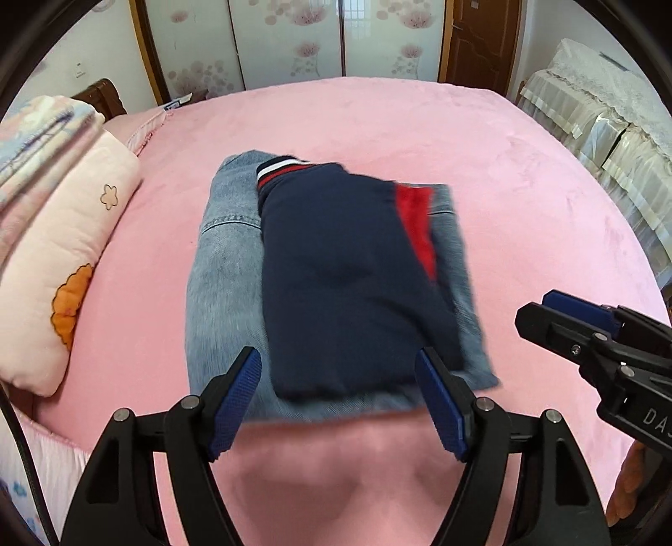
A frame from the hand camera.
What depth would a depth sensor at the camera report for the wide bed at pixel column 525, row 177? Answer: 467 mm
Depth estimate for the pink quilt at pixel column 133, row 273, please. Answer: 360 mm
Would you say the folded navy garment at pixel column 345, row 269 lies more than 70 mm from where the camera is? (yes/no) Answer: yes
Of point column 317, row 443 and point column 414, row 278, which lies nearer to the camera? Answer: point column 414, row 278
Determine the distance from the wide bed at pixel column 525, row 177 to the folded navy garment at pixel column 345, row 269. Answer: 606 mm
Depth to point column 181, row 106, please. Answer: 1059 mm
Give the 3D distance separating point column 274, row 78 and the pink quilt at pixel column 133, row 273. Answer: 1671 mm
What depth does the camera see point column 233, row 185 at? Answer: 249 mm
